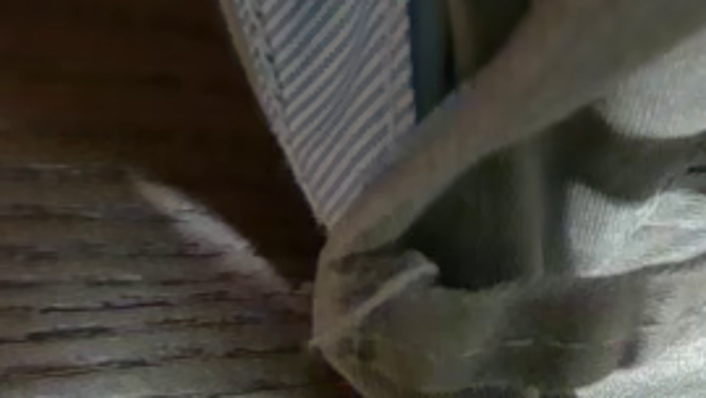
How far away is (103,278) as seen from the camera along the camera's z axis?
0.07m

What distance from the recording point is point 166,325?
74 millimetres

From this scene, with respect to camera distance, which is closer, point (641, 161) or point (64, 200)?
point (64, 200)

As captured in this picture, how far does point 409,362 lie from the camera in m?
0.08

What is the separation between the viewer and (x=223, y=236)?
70 millimetres

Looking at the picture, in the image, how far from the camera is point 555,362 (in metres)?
0.09

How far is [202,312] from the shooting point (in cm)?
7.4

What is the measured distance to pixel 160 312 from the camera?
72 mm

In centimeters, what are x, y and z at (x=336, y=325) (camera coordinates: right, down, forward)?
(-0.1, 1.1, 7.7)

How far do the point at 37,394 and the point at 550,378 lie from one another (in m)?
0.05

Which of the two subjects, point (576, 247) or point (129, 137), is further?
point (576, 247)

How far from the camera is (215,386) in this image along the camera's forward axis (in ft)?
0.27

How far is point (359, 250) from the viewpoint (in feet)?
0.24

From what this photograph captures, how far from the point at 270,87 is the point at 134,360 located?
27 mm

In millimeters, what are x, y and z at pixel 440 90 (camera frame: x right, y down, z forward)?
(7, -9, 69)

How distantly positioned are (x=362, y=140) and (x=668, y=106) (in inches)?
1.34

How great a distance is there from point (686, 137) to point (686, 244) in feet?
0.05

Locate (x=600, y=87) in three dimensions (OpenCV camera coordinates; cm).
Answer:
(2.3, -1.0, 7.5)

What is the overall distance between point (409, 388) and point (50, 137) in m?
0.04
